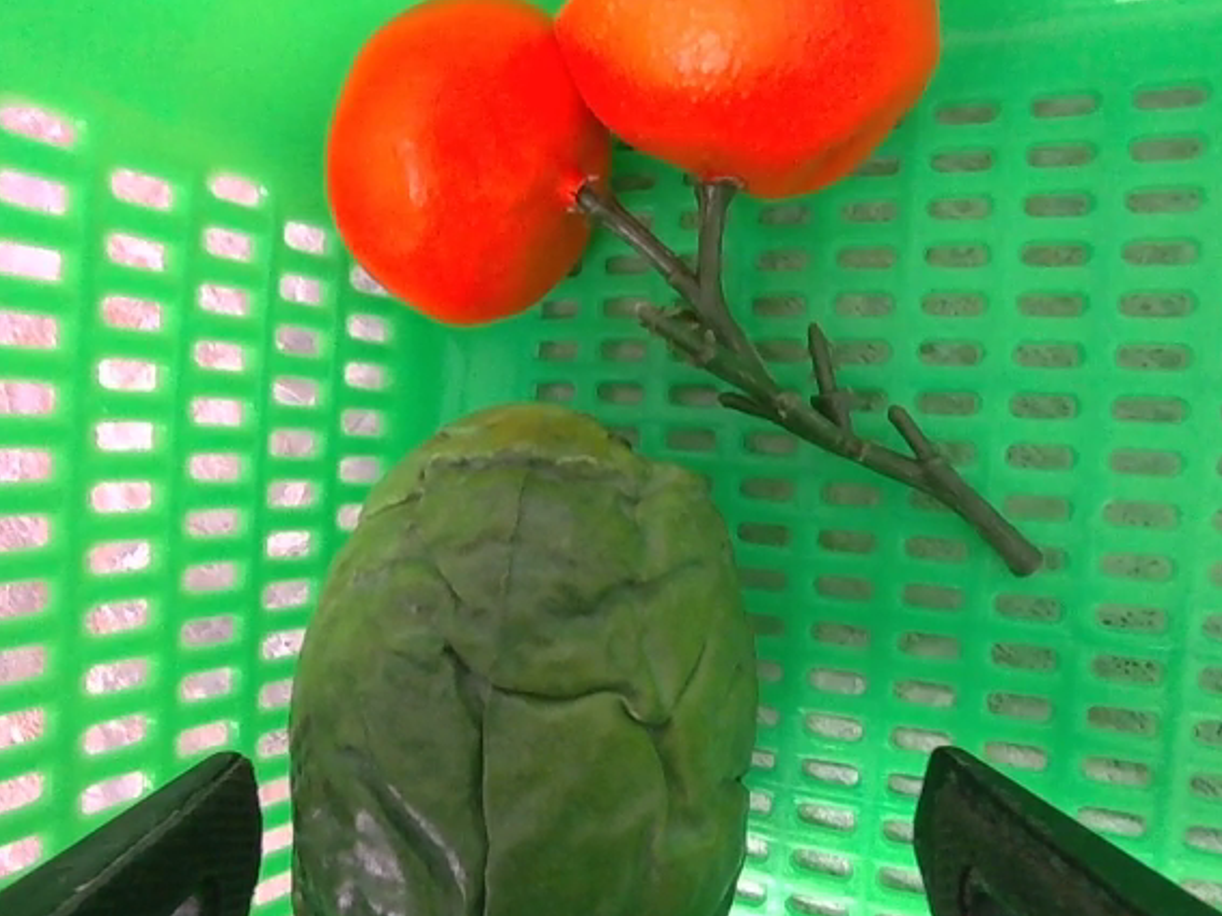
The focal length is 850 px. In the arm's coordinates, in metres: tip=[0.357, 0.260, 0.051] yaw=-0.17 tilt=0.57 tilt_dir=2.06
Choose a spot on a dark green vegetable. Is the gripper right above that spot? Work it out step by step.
Dark green vegetable: at (518, 725)
Going straight down, the gripper lands at: (586, 796)
Error right in the image ≈ -0.002 m
Error up in the image ≈ 0.012 m
Image right, in the arm's axes = (cos(yaw), sin(yaw)) = (cos(-0.17), sin(-0.17)) = (0.986, -0.169)
Image up, in the arm's axes = (-sin(yaw), cos(yaw)) = (0.169, 0.986)
Move = error right · image right + error up · image up = -0.002 · (0.986, -0.169) + 0.012 · (0.169, 0.986) = (0.000, 0.012) m
New position = tip + move = (0.357, 0.260) + (0.000, 0.012) = (0.357, 0.272) m
Length of the move = √(0.000² + 0.012²) = 0.012 m
Lined up (within 0.02 m)? 0.012 < 0.02, so yes
